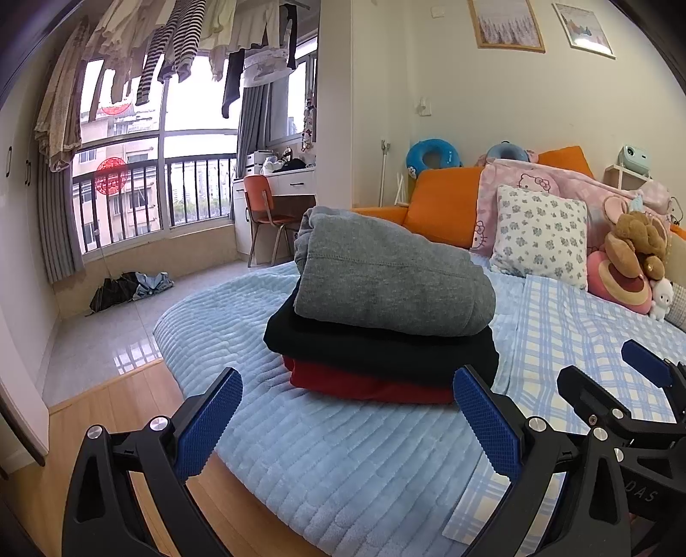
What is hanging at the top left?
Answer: Clothes are hanging there to dry.
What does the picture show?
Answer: A bedroom with a stack of folded fabric items on a light blue bed, black gripper jaws in the foreground, and laundry hanging by a large window.
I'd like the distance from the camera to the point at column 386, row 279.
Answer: ~24.6 centimeters
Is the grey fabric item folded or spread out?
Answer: Folded
